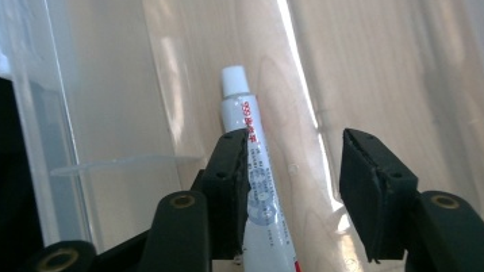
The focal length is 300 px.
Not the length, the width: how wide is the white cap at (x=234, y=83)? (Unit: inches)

Around 0.5 inches across.

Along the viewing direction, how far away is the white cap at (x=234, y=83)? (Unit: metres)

Maybe 0.169 metres.

